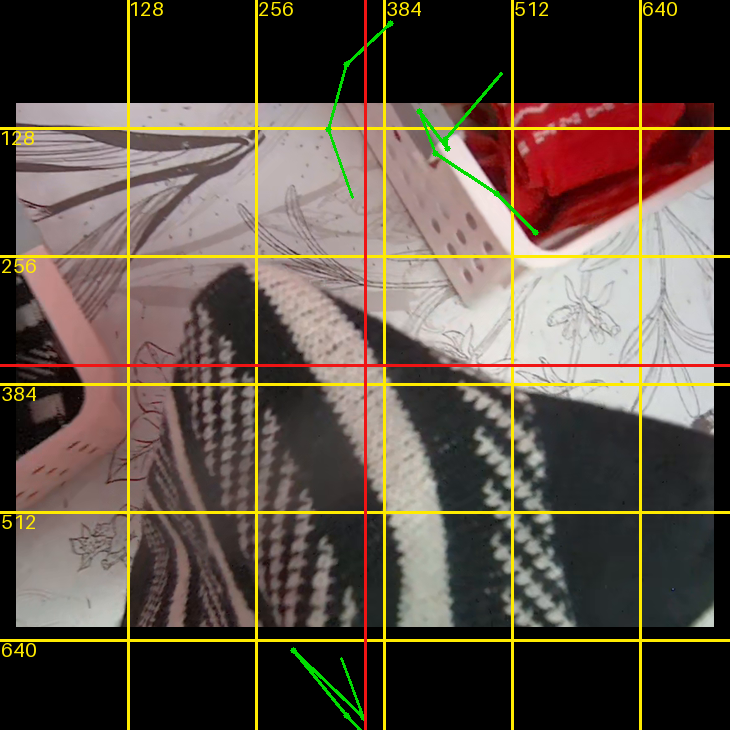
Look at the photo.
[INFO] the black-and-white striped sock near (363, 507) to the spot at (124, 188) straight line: 266mm.
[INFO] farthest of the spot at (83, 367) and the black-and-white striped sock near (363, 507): The spot at (83, 367).
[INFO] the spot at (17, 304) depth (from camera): 246mm.
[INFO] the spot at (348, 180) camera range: 315mm.
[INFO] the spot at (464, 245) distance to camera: 275mm.
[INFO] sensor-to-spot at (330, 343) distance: 90mm.
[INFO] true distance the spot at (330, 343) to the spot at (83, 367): 133mm.
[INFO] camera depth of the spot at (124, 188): 291mm.
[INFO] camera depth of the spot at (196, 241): 291mm.
